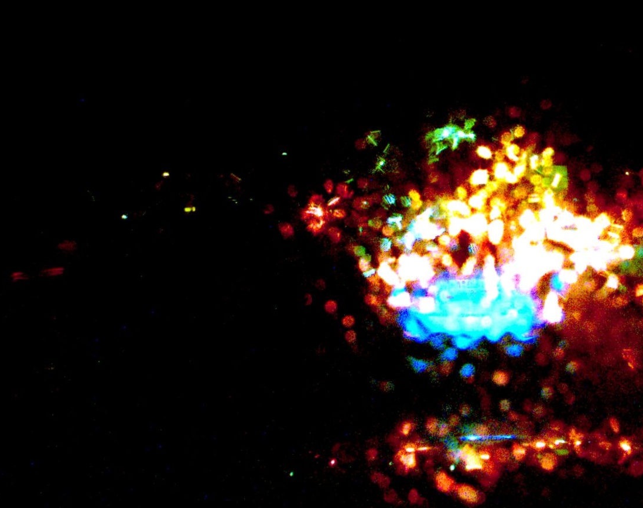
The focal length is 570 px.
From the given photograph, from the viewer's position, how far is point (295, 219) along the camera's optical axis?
33.5m

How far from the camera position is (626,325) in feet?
23.9

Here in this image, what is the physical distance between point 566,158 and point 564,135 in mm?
2034

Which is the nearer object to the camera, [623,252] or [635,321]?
[635,321]

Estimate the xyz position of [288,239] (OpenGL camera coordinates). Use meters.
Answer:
(-1.37, 0.65, -27.31)

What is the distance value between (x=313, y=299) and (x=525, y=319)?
6.54 meters

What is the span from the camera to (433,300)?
5647mm

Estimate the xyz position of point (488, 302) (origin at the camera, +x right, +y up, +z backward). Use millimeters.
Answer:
(1621, -495, -5526)

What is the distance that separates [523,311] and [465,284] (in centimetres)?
64

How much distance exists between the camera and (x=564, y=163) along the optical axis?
45538 mm

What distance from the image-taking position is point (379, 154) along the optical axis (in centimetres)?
1548

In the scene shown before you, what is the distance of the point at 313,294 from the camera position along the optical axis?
503 inches

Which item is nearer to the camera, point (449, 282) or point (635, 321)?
point (449, 282)

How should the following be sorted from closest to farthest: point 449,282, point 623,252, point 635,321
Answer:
point 449,282, point 635,321, point 623,252

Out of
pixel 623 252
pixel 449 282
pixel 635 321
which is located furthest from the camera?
pixel 623 252

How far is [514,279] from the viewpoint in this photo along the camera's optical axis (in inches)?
215

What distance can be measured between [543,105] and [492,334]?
45.1m

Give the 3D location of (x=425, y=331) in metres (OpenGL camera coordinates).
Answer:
(1.02, -0.78, -5.76)

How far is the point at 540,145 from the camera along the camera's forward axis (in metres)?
45.9

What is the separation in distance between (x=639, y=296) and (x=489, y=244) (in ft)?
16.0

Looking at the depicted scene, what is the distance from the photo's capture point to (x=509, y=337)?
537 cm

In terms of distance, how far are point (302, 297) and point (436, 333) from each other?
6936 millimetres
